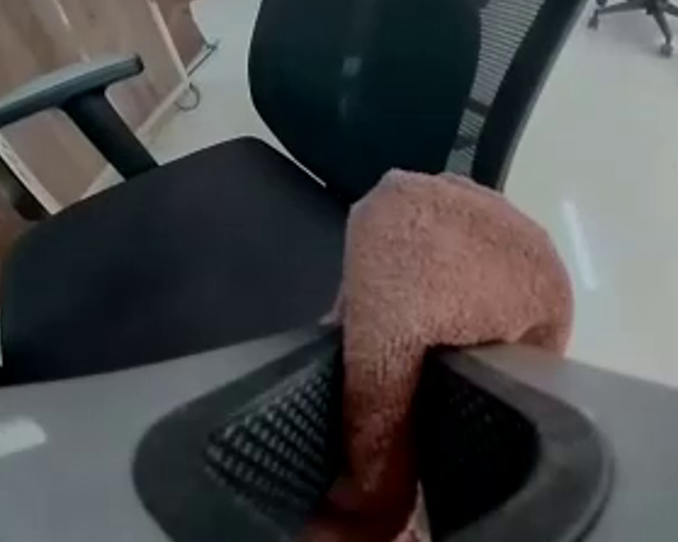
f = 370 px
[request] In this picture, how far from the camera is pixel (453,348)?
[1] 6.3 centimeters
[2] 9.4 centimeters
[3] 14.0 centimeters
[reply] 2
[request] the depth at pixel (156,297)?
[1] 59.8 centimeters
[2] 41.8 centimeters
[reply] 2
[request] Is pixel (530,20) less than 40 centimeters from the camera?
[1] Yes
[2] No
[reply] 1
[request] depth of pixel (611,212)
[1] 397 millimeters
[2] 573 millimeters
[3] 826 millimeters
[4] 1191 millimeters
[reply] 3
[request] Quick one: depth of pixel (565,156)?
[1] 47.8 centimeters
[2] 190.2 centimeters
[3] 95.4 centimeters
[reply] 3
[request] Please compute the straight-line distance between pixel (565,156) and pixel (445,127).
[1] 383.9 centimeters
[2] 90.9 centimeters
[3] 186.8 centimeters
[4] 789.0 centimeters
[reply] 2
